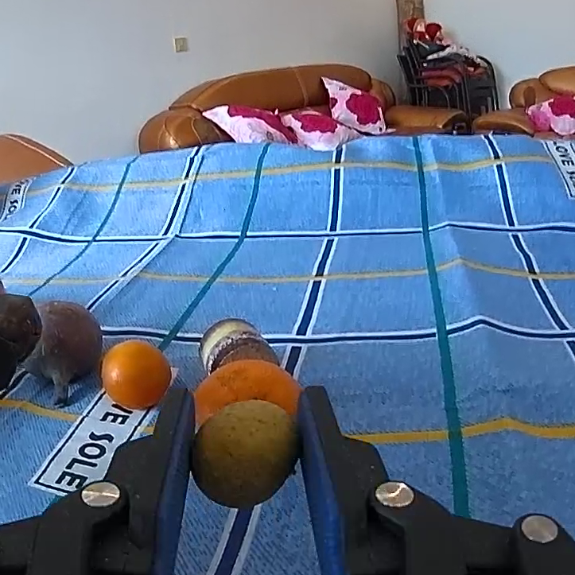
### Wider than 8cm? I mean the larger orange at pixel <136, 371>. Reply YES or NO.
NO.

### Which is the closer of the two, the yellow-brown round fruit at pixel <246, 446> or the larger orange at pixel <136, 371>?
The yellow-brown round fruit.

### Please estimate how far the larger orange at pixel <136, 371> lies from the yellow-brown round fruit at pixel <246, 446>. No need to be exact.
13cm.

